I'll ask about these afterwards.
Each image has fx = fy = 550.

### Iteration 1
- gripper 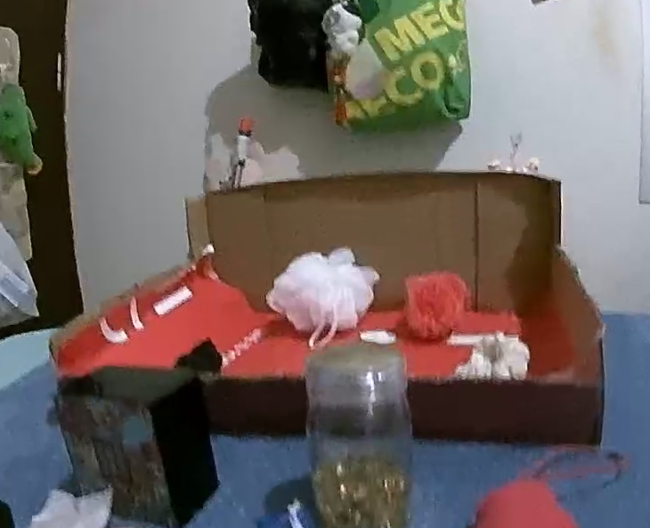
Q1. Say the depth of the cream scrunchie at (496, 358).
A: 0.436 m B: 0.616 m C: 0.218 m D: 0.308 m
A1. D

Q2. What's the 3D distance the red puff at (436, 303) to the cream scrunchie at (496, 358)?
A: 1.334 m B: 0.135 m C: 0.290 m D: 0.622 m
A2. B

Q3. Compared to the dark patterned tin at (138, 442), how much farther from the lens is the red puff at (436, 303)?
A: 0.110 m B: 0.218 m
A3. B

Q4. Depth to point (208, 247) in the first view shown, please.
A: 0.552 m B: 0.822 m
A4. A

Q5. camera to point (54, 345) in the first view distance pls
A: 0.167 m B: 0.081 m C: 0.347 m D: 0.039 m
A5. C


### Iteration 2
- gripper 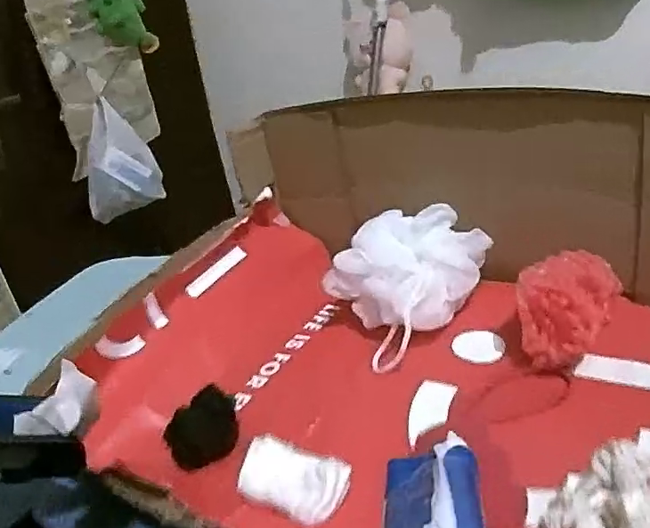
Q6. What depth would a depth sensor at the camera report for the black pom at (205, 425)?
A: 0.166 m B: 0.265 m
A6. B

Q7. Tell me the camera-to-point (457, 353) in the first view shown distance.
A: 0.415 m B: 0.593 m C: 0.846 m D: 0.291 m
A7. A

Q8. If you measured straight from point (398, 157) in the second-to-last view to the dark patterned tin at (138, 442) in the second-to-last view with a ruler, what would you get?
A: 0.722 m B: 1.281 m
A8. B

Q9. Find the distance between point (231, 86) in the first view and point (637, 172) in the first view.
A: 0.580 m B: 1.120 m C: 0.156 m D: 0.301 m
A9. B

